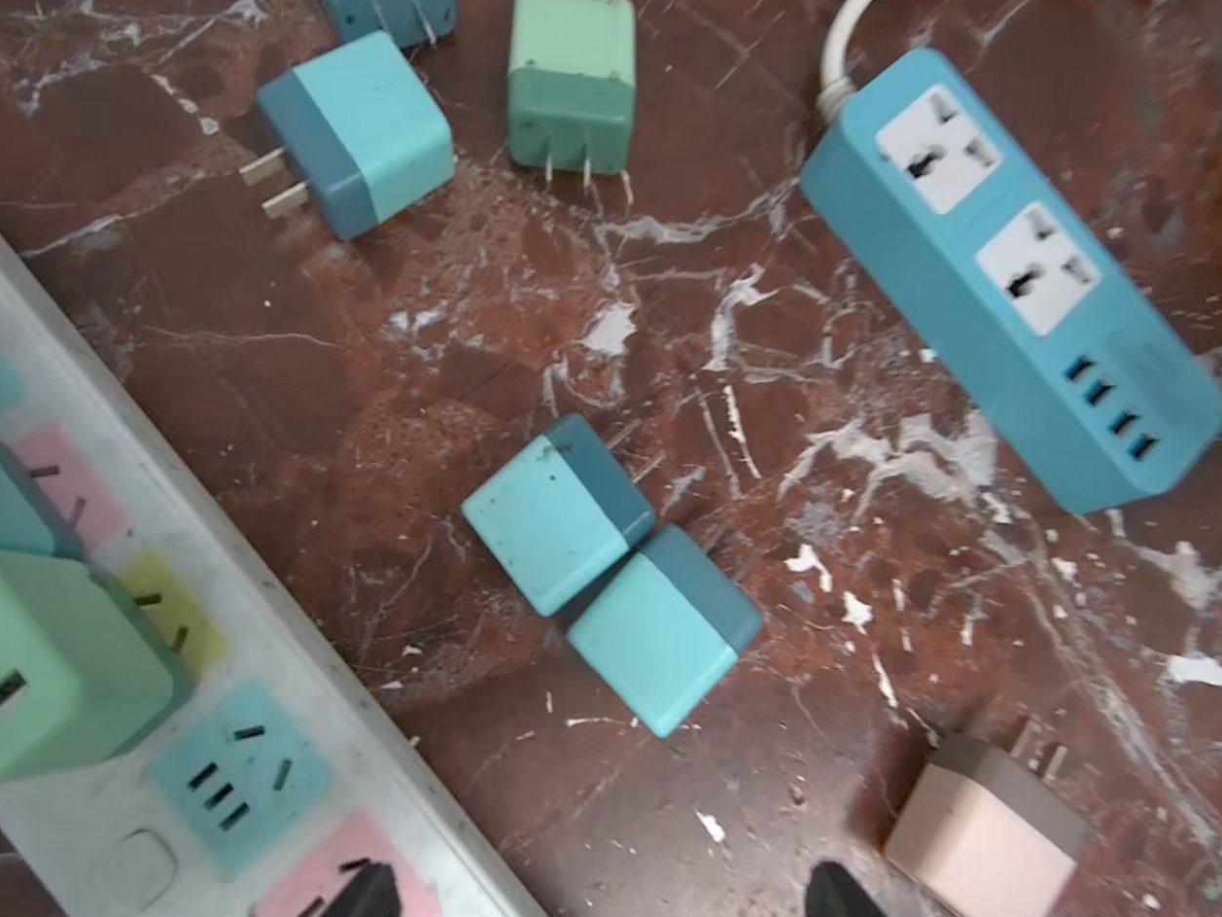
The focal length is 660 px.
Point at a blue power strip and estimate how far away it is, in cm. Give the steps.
Location: (1090, 384)
Edges: (852, 100), (1172, 485)
Size in the image = √((1172 − 852)² + (485 − 100)²) = 501 px
Physical size ≈ 15.9 cm
Distance = focal length × physical size / size in the image = 660 × 15.9 / 501 = 20.9 cm
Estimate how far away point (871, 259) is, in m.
0.239
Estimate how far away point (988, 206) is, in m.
0.219
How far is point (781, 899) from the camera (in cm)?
21.0
